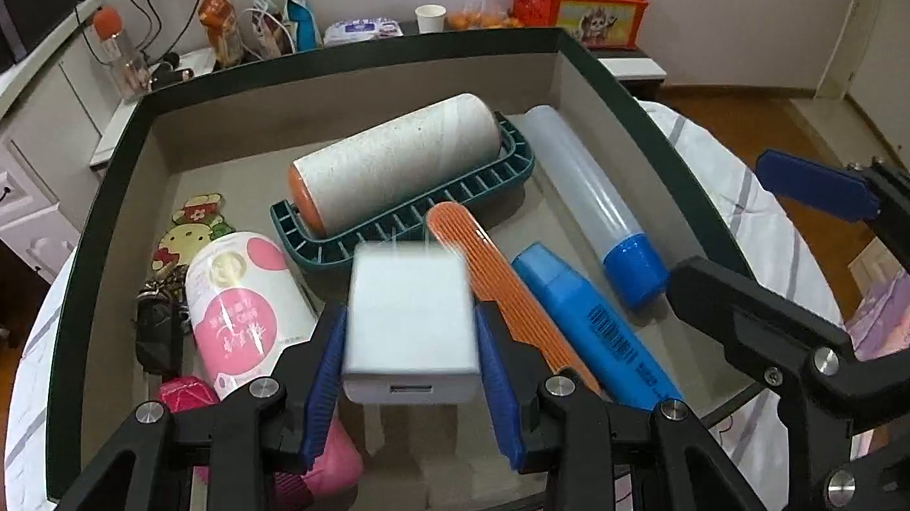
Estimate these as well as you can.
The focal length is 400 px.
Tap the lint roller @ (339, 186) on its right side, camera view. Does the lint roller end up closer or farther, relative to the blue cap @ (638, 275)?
farther

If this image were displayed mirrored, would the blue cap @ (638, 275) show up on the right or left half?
left

